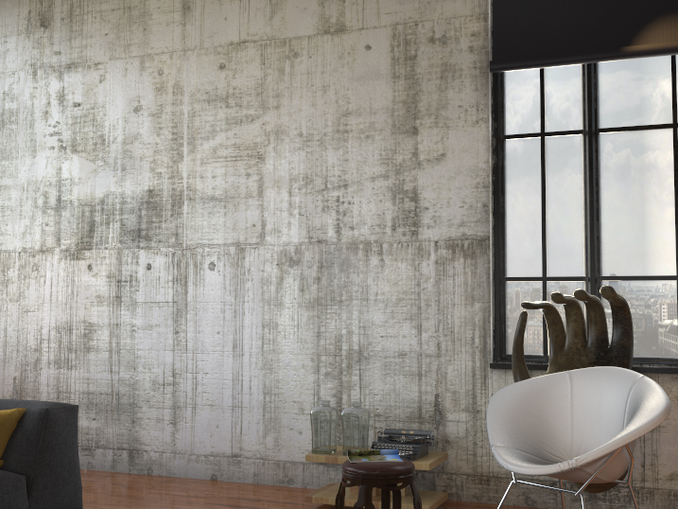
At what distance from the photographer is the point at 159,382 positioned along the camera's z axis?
691 centimetres

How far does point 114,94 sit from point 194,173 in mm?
1099

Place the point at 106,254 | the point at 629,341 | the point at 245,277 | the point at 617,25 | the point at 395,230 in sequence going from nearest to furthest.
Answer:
the point at 629,341 < the point at 617,25 < the point at 395,230 < the point at 245,277 < the point at 106,254

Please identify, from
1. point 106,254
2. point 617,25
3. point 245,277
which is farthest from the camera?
point 106,254

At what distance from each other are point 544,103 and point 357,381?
2449 mm

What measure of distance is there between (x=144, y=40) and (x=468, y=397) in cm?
406

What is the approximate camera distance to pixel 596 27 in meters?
5.77

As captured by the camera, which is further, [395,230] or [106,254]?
[106,254]

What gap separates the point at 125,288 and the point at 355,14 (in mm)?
2946

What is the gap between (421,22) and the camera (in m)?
6.28

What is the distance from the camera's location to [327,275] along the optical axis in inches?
253

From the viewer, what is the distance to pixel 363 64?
21.1 feet

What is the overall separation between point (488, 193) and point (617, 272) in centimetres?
105

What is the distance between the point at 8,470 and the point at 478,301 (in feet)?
10.7

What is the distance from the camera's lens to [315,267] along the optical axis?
6.47 m

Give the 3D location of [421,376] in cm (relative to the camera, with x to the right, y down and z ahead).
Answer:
(60, 88, 609)

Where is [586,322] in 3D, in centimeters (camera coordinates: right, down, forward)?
(172, 47, 577)

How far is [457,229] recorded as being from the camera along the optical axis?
239 inches

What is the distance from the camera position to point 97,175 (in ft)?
23.9

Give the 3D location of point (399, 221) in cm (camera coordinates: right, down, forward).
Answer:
(45, -24, 624)

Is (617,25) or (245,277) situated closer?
(617,25)

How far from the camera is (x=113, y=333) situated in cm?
711

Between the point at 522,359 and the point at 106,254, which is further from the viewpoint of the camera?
the point at 106,254
